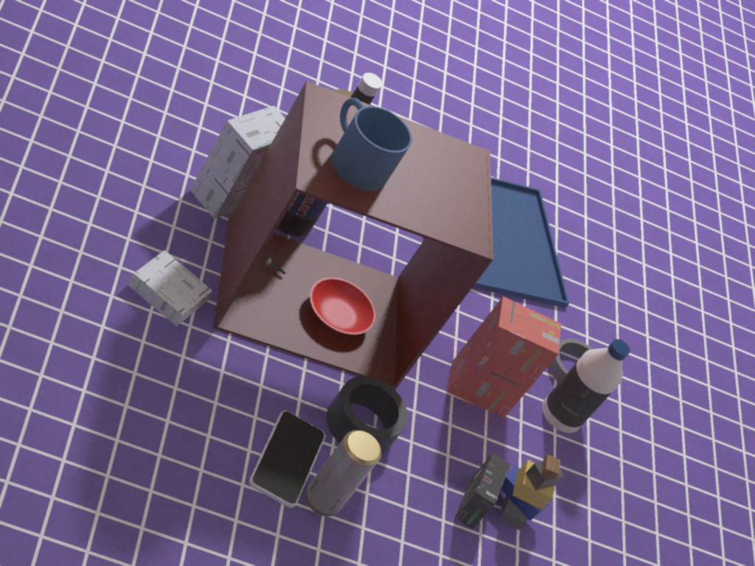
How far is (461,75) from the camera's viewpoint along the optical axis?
2888 mm

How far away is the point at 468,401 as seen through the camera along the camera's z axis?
2.352 meters

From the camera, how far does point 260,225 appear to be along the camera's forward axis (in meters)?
2.152

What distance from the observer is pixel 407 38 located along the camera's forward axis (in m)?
2.888

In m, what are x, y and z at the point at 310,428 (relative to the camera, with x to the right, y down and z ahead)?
(-0.092, 0.200, 2.172)

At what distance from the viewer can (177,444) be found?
6.773 ft

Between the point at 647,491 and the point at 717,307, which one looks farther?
the point at 717,307

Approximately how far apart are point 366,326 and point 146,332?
1.126ft

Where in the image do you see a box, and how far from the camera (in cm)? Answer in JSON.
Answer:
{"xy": [169, 287], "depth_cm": 219.9}

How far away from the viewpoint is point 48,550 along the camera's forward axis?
1.880m

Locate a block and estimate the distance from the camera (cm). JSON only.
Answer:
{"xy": [541, 478], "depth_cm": 217.5}

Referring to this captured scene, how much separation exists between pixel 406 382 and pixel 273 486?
326 mm

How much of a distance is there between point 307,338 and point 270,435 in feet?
0.653

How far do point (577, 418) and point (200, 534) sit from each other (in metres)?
0.661

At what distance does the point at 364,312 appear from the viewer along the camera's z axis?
92.64 inches

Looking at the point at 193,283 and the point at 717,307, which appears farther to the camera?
the point at 717,307

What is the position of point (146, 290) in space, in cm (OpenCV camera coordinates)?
(-32.0, 1.0, 219.0)

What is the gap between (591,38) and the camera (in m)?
3.172

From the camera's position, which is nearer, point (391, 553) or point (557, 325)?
point (391, 553)
